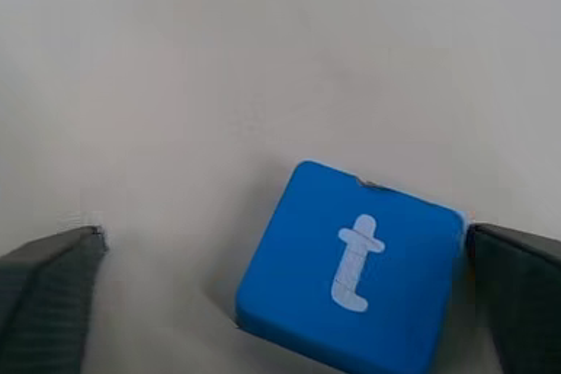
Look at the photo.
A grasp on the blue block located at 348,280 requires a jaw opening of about 3.1 cm.
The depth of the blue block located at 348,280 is 9.1 cm.
